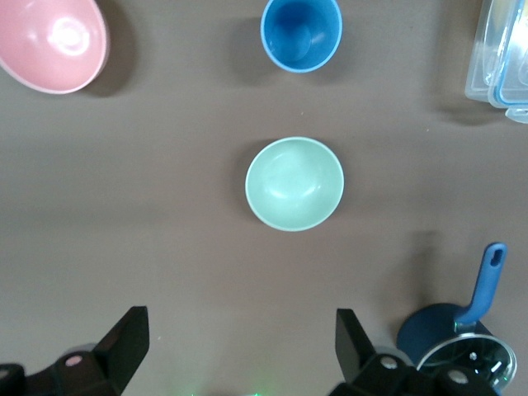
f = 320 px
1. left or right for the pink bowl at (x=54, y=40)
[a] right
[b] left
[b]
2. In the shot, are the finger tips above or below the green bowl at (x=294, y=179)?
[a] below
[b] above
[a]
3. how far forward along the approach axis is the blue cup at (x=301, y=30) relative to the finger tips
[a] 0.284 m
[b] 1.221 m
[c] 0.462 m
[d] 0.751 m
[a]
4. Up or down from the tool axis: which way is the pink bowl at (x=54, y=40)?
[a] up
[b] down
[a]
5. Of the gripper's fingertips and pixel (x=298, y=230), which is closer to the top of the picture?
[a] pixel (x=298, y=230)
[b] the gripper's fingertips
[a]
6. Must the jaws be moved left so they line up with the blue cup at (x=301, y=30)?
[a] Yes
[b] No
[b]
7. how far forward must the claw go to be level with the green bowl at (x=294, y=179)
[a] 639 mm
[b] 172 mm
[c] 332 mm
[c]
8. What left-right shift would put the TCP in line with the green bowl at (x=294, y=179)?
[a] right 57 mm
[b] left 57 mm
[a]
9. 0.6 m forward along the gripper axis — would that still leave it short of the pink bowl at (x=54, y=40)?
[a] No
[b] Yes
[a]
